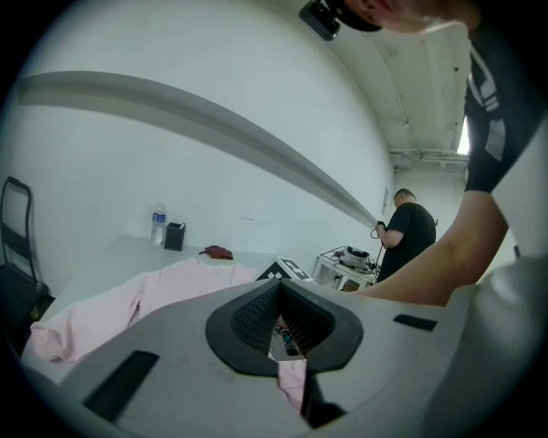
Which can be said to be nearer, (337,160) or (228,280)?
(228,280)

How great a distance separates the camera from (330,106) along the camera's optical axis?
2.827ft

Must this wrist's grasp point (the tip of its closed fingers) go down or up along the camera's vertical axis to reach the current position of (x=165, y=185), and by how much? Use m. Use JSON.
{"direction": "up", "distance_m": 0.220}

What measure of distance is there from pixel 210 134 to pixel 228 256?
0.689 metres

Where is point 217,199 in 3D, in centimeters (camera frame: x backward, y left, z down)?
(-69.6, 33.6, -10.4)

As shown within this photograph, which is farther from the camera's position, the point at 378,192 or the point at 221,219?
the point at 378,192

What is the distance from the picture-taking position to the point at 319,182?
111.2 centimetres

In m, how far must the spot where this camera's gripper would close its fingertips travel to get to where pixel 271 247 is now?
0.877

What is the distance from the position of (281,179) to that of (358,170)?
96.9 cm

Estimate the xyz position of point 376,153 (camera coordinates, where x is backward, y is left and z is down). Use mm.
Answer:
(-1542, -1508, -972)

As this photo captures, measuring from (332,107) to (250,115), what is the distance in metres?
0.843

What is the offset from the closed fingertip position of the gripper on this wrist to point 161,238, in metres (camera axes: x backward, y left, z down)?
(-0.409, 0.581, 0.049)

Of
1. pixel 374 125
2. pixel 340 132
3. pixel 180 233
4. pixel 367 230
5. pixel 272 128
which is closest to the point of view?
pixel 180 233

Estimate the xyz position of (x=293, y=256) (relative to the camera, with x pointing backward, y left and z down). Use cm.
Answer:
(-112.2, -15.3, 34.3)

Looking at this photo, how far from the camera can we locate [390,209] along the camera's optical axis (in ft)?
7.998

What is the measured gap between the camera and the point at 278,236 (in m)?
0.987

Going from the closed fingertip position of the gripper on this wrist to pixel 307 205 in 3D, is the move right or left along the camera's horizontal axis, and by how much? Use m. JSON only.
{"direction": "right", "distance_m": 0.266}

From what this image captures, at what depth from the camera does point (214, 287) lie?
0.414 meters

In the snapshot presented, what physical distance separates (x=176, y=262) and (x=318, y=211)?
1143 millimetres

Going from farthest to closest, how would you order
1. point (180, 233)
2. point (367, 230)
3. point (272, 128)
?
point (367, 230) → point (272, 128) → point (180, 233)

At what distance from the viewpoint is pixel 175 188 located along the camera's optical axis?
0.560 metres

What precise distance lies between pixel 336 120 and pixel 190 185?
126.4cm

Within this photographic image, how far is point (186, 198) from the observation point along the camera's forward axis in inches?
23.73

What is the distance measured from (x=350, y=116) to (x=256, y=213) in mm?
1409

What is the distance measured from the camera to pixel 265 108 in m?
0.589

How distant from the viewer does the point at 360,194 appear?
1.345m

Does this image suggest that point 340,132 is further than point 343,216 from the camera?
No
